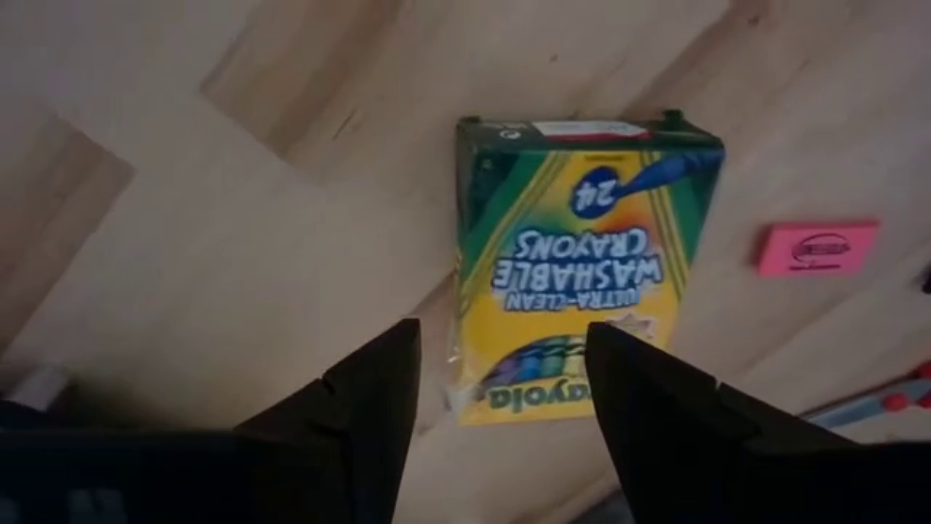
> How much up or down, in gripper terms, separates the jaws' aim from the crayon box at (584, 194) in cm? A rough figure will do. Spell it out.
Up by three centimetres
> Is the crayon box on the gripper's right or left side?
Right
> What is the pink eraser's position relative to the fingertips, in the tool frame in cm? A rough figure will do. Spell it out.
Right by twelve centimetres, up by zero centimetres, forward by eight centimetres
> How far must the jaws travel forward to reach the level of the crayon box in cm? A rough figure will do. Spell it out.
Three centimetres
